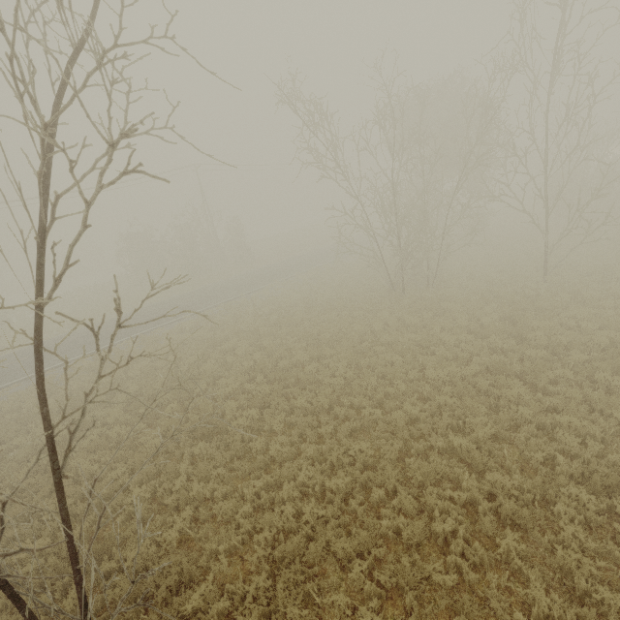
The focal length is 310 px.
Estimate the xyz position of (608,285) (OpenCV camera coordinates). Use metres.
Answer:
(14.78, -1.22, 15.34)

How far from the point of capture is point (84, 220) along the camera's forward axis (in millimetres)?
4281

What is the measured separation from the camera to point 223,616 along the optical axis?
19.2ft

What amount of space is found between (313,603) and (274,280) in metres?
23.5

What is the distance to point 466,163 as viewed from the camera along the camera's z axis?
49.4 feet

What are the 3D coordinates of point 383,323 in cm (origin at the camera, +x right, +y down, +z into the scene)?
(367, 66, 1556)

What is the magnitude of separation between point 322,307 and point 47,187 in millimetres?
16616

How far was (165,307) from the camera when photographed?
2570 cm

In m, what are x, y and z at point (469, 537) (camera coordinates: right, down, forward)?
(3.21, 4.58, 6.25)

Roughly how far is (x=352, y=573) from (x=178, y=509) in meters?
4.50

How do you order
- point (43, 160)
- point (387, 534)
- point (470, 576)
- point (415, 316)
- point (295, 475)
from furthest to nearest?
point (415, 316) > point (295, 475) > point (387, 534) > point (470, 576) > point (43, 160)

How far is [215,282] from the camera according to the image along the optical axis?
32.6m

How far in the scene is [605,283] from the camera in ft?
50.0

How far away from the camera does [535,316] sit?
13727 mm

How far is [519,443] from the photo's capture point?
8117 millimetres

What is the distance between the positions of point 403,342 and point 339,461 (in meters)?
6.39

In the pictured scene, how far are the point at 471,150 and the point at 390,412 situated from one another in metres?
12.9

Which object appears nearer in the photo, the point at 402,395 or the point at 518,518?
the point at 518,518

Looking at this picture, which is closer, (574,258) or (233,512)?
(233,512)

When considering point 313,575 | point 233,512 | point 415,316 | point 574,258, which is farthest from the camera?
point 574,258
